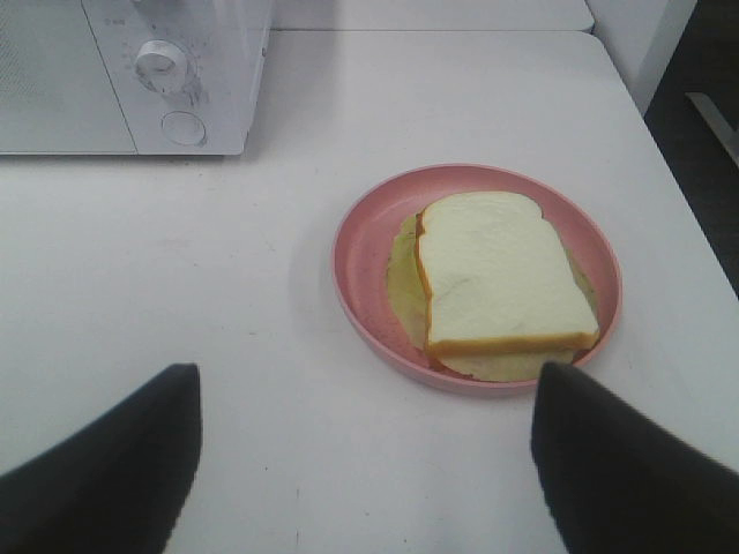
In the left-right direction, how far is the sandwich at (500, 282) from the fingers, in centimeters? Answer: 9.2 centimeters to the right.
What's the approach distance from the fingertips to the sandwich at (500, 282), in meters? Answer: 0.249 meters from the fingertips.
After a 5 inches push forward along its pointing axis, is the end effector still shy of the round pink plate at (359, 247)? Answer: yes
